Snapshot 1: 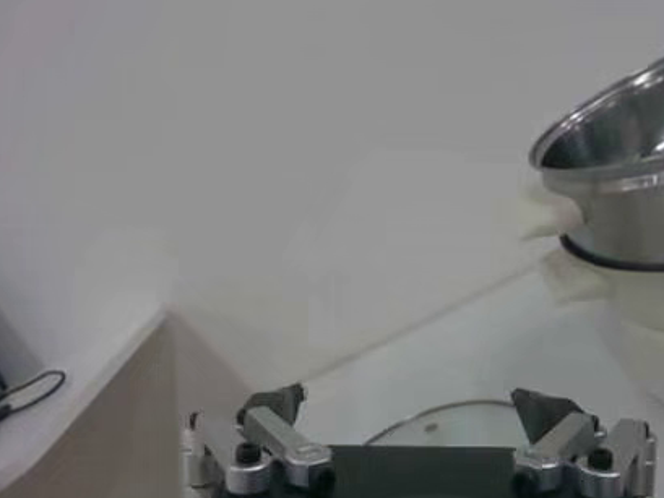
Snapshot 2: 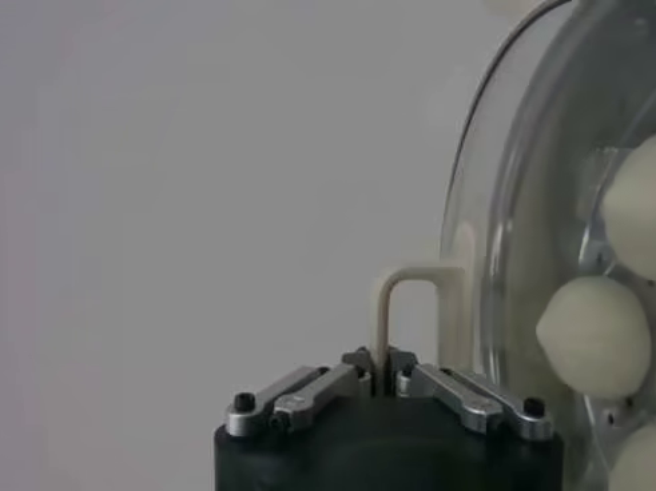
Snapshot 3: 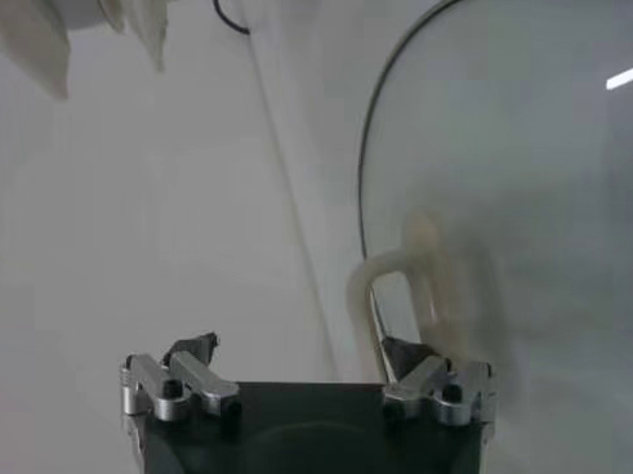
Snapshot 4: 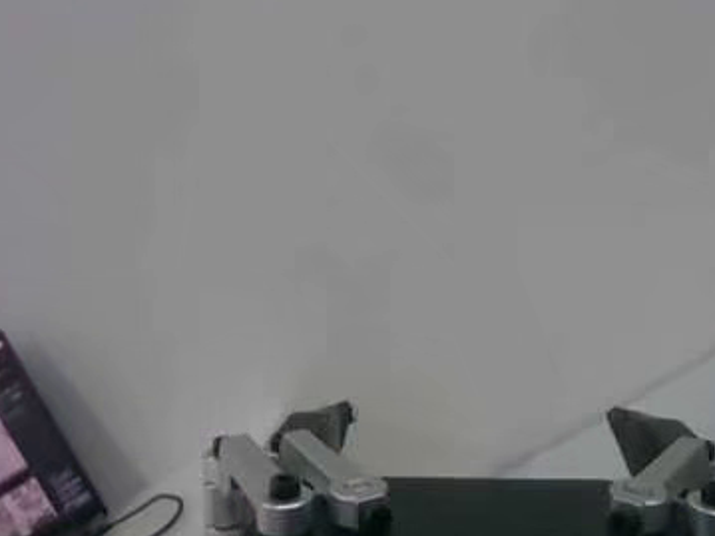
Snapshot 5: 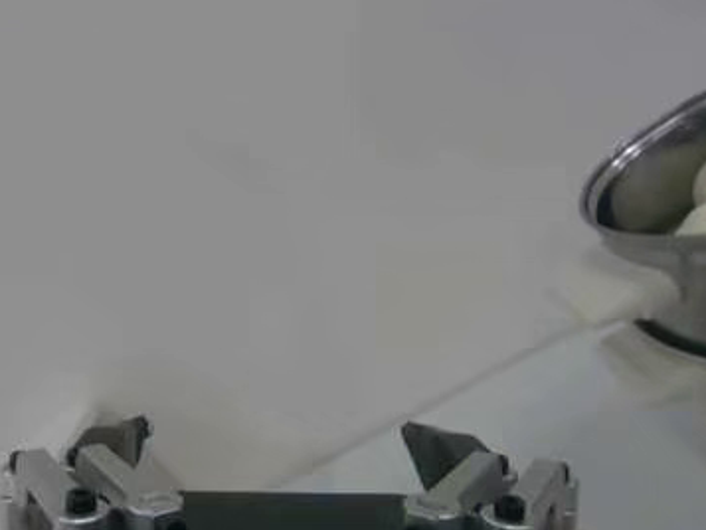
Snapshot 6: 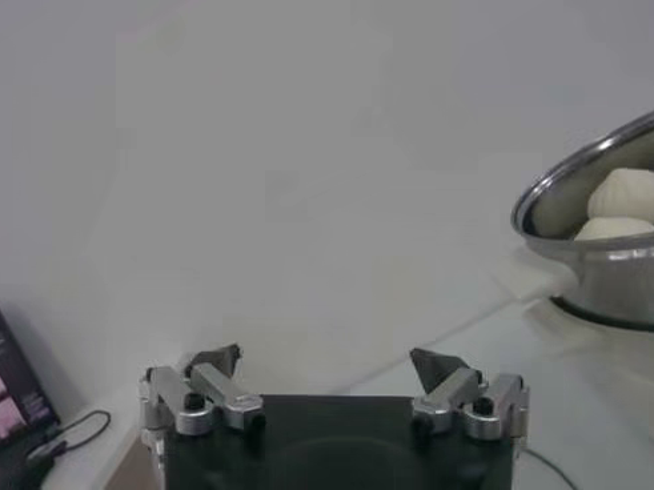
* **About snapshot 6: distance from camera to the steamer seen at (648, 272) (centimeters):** 29.2
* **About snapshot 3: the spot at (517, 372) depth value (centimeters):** 23.0
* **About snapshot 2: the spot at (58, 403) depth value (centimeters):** 52.2
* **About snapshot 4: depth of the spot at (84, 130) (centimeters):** 77.8
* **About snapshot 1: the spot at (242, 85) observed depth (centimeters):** 71.0
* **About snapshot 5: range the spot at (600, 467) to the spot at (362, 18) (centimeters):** 46.7
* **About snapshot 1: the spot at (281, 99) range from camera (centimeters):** 70.9
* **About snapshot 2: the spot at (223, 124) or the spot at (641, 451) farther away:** spot at (223, 124)
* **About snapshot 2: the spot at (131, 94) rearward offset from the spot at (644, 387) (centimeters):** 27.9
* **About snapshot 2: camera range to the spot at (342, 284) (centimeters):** 51.4
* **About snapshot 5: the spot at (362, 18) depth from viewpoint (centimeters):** 67.1
